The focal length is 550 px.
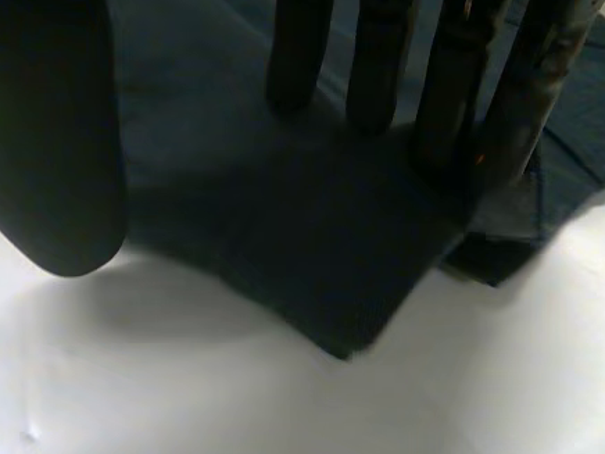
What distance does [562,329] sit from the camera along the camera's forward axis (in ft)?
0.542

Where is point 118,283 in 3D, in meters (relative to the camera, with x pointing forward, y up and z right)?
(0.125, -0.013, -0.042)

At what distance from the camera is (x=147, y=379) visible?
0.356 ft

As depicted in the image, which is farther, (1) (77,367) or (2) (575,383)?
(2) (575,383)

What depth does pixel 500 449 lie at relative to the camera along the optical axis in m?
0.121

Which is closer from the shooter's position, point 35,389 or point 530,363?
point 35,389

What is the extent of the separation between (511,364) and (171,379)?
0.292 feet

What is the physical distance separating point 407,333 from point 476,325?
1.00 inches

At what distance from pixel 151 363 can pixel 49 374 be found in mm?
19

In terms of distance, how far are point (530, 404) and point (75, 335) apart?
0.355 feet

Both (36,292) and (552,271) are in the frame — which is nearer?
(36,292)

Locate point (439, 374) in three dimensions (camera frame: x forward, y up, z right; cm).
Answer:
(13.3, -3.6, 3.3)

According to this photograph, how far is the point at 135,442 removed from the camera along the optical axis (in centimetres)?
9.9

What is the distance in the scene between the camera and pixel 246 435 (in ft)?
0.345

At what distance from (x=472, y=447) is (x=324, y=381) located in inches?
1.40

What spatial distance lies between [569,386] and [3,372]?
0.136m

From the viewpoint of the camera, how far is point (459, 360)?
0.139 meters

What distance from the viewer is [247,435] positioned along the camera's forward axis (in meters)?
0.105

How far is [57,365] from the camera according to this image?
0.106 m

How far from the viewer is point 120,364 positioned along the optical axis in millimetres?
110

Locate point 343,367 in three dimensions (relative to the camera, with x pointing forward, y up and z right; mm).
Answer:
(124, -32, 9)
